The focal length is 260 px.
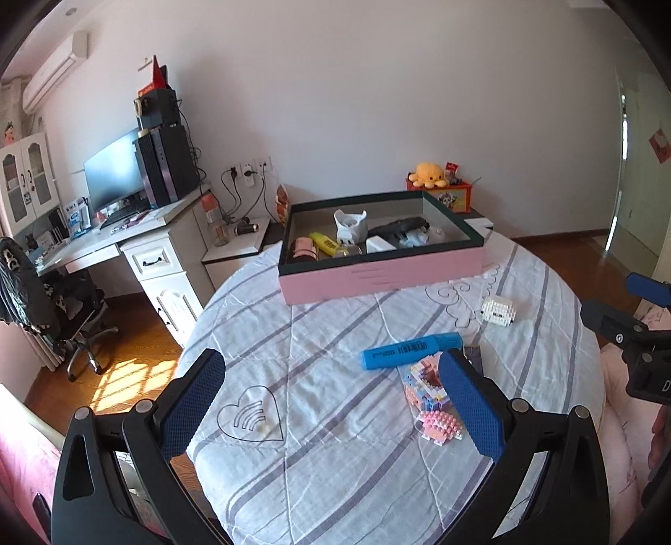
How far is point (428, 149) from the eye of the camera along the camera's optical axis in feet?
4.164

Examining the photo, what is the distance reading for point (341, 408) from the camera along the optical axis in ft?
0.677

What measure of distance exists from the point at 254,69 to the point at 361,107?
0.606m

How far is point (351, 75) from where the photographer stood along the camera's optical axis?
103.4 centimetres

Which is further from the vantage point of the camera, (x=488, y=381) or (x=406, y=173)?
(x=406, y=173)

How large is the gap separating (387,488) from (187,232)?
117.0 centimetres

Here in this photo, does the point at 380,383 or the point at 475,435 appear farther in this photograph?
the point at 380,383

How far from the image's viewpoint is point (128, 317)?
1541mm

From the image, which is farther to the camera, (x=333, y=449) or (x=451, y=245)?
(x=451, y=245)

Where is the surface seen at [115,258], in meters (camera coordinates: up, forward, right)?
(0.133, 1.500, -1.665)

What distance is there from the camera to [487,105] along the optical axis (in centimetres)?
109.7

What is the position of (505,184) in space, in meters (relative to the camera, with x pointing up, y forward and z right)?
(0.625, 1.386, 1.210)

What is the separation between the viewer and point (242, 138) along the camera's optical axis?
3.883 ft

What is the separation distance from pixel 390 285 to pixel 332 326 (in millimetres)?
97

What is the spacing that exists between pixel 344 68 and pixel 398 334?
1.352 metres

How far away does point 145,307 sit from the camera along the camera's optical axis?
1609mm

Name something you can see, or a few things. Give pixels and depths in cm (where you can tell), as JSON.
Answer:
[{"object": "office chair", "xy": [62, 310]}, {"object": "white brick model", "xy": [498, 310], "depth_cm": 24.4}, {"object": "pink pastel brick model", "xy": [427, 394], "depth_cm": 18.3}, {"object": "blue highlighter", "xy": [409, 350], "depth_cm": 23.5}, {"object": "pink box", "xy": [378, 278], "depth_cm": 32.5}]

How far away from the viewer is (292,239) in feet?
1.404
